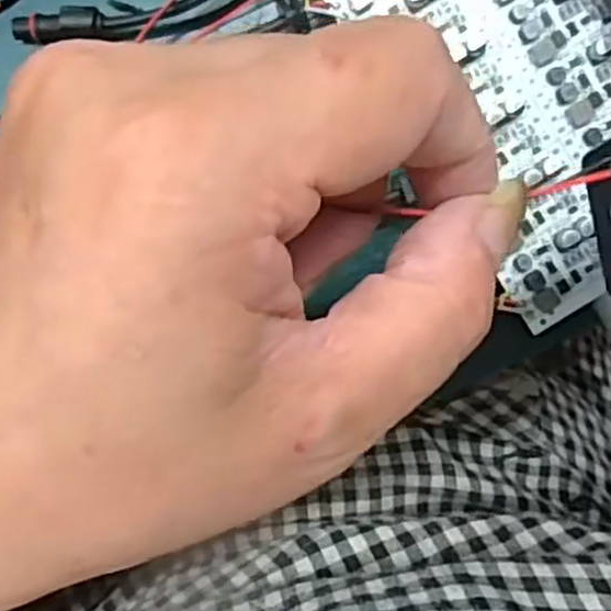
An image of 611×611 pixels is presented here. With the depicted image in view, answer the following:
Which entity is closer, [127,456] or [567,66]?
[127,456]

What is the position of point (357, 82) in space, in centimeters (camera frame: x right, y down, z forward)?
(0.7, -3.0, 10.6)

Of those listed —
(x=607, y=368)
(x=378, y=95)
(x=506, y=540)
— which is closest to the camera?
(x=378, y=95)

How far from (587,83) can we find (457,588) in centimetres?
16.6

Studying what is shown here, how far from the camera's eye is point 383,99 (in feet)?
0.35

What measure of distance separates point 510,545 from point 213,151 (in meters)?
0.20

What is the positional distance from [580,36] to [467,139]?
160 millimetres

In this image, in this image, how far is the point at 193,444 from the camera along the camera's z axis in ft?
0.36

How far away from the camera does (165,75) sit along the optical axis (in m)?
0.11

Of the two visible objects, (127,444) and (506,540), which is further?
(506,540)

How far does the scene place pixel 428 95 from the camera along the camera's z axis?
11.3 centimetres

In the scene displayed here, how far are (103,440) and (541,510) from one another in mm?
245

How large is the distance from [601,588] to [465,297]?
0.462ft

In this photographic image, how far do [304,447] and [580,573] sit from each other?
0.485 feet

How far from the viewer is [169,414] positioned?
0.11 metres

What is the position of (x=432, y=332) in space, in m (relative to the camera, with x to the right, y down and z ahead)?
(0.020, 0.004, 0.125)

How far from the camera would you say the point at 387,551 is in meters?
0.26

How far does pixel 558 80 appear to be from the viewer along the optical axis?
0.26 meters

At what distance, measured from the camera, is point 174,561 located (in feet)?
1.01

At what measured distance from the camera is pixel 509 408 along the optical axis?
1.104 feet

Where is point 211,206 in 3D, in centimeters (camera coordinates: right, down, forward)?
(-1.2, -1.2, 9.7)

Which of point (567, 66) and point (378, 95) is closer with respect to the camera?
point (378, 95)

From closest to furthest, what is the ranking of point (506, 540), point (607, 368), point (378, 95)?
point (378, 95) → point (506, 540) → point (607, 368)
